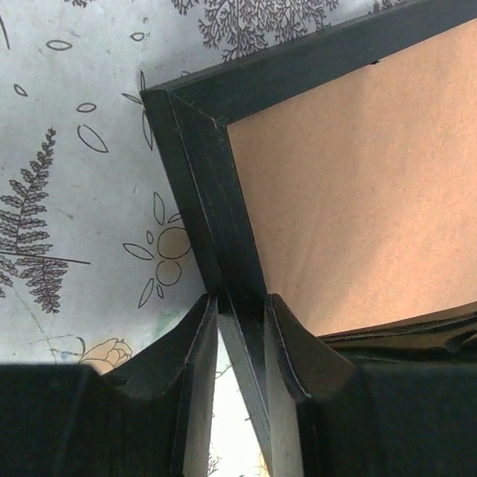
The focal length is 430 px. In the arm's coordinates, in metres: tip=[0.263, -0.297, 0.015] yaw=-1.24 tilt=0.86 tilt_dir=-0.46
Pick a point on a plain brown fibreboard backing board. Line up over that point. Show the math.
Plain brown fibreboard backing board: at (416, 168)
Where the gripper would land: (241, 296)
Error right in the picture ≈ 0.108 m
Error up in the picture ≈ 0.036 m
Picture right, in the arm's axes = (cos(yaw), sin(yaw)) = (cos(-1.24), sin(-1.24)) = (0.325, -0.946)
Picture up, in the arm's axes = (-sin(yaw), cos(yaw)) = (0.946, 0.325)
Move = error right × picture right + error up × picture up = 0.108 × (0.325, -0.946) + 0.036 × (0.946, 0.325) = (0.069, -0.090) m
New position = tip + move = (0.263, -0.297) + (0.069, -0.090) = (0.332, -0.387) m
Length of the move = √(0.069² + (-0.090)²) = 0.113 m
Lined up before the move (within 0.02 m)? 0.113 ≥ 0.02, so no
